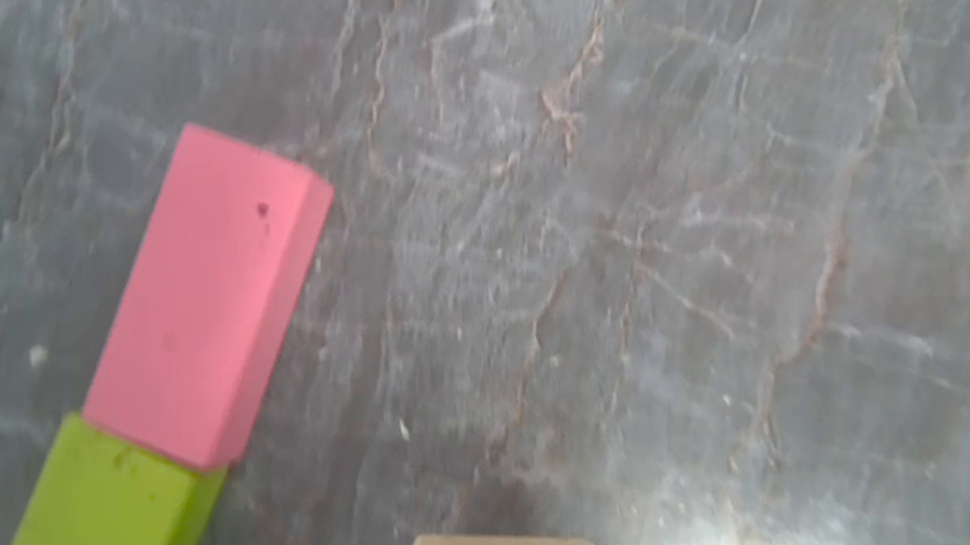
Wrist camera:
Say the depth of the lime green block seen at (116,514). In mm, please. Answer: Approximately 114 mm
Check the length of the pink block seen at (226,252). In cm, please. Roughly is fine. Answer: Approximately 6 cm
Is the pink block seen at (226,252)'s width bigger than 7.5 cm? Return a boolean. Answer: False
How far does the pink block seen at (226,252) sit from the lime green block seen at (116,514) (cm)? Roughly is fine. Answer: Approximately 5 cm
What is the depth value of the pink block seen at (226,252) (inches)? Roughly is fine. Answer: Approximately 5 in
